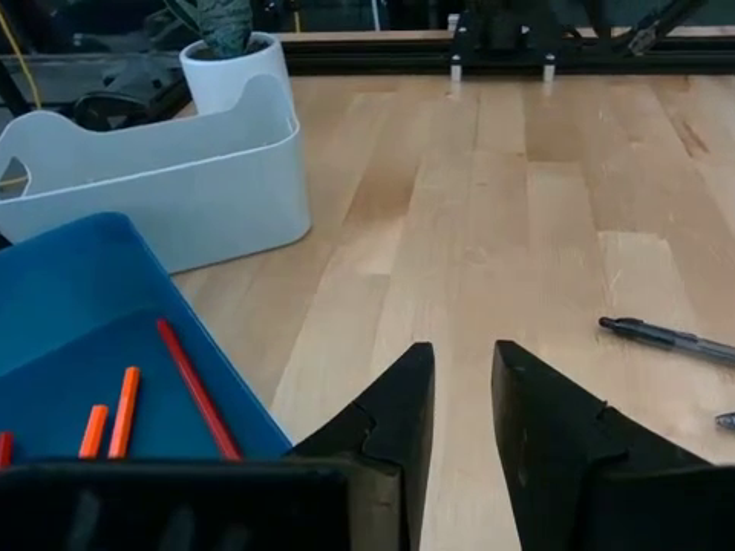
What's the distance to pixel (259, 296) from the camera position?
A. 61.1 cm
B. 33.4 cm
B

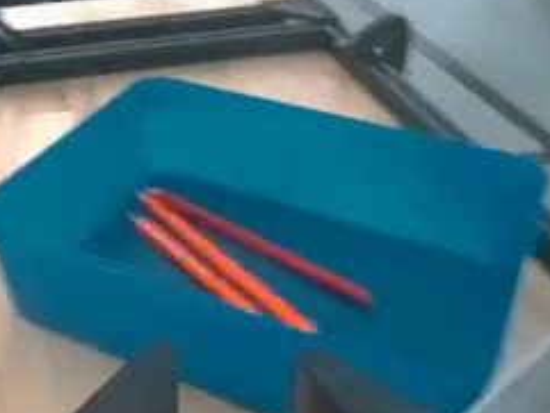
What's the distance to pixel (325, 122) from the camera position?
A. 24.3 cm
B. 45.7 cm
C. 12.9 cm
B

